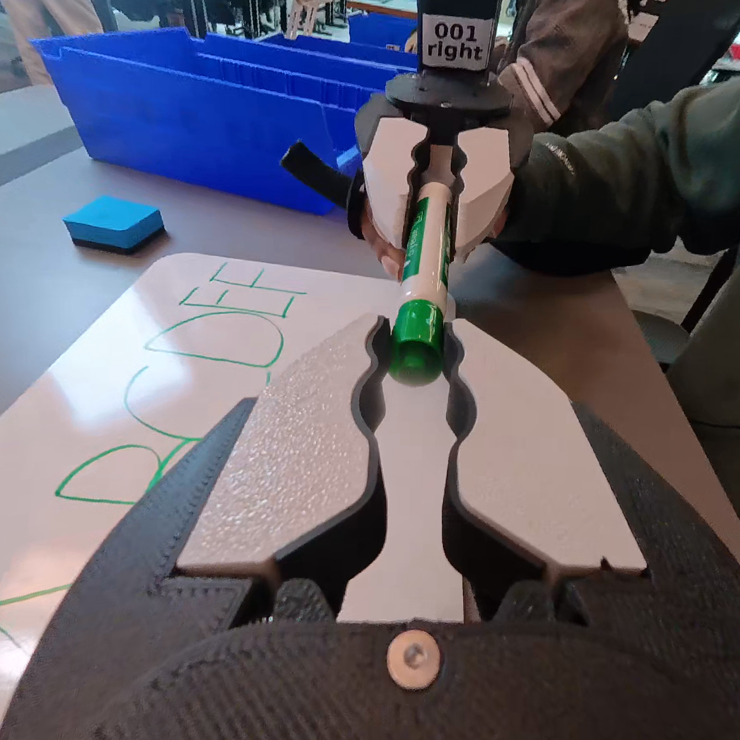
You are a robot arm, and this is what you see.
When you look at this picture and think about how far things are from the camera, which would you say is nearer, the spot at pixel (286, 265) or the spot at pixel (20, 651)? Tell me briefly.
The spot at pixel (20, 651) is in front.

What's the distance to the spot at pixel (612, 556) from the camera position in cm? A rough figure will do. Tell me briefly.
Maybe 6 cm.

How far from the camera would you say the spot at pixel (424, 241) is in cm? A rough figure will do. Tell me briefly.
I'd estimate 17 cm.

